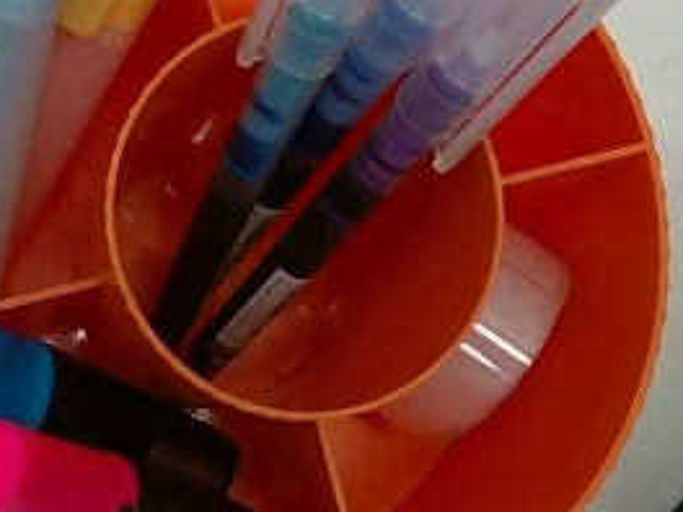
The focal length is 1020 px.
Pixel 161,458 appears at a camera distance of 182 mm.
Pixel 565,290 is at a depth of 222 mm.
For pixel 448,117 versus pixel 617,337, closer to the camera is pixel 448,117.
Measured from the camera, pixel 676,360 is 306 mm away.
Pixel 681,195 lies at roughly 313 mm from the camera.
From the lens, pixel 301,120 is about 165 mm away.
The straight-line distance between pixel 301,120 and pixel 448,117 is 25 mm.
